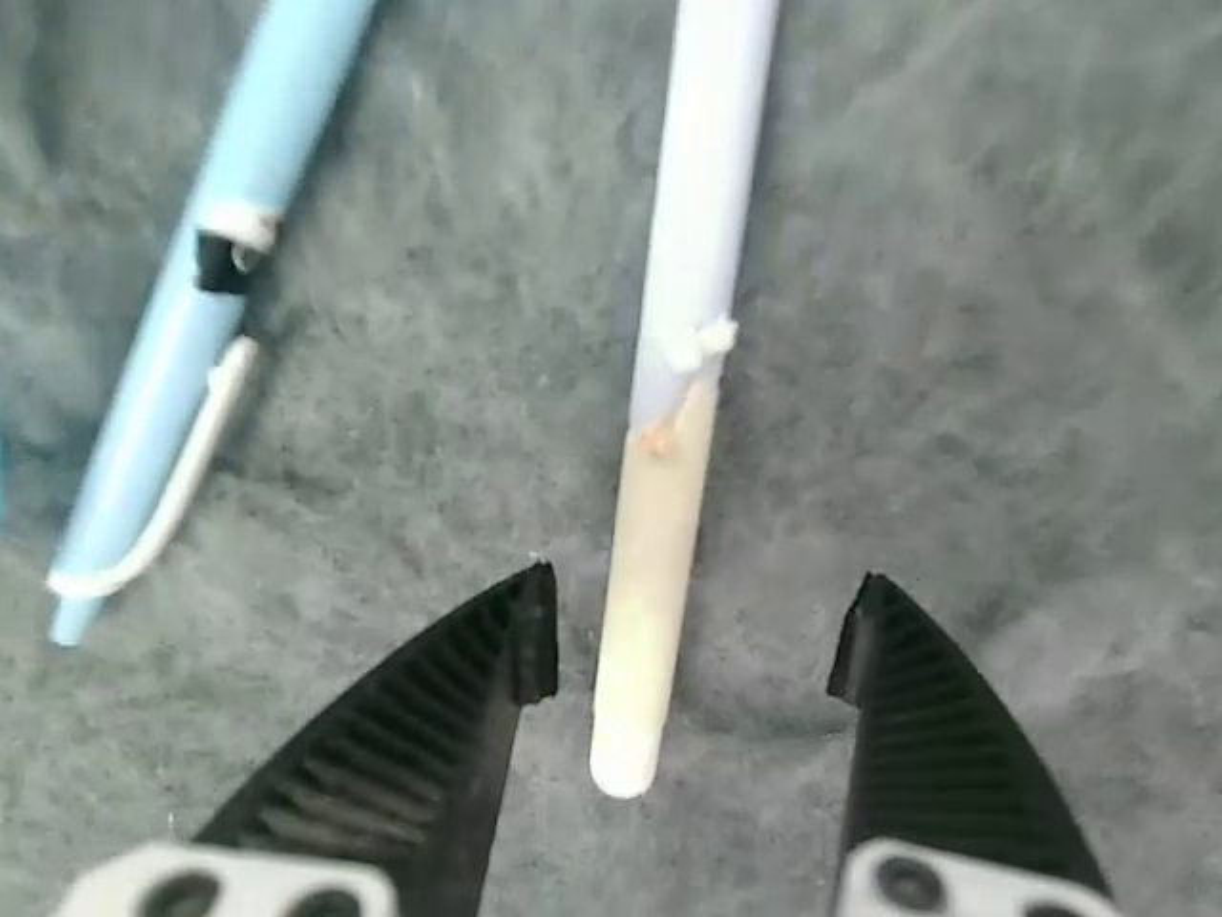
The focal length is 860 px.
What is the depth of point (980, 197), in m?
0.120
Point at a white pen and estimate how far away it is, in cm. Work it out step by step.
Location: (678, 383)
Opposite edges: (633, 391), (716, 401)
Span in the image = √((716 − 633)² + (401 − 391)²) = 84 px
Actual span ≈ 1.2 cm
Depth = focal length × actual span ÷ span in the image = 860 × 1.2 ÷ 84 = 12.3 cm
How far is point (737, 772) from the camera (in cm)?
15.1
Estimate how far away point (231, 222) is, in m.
0.112
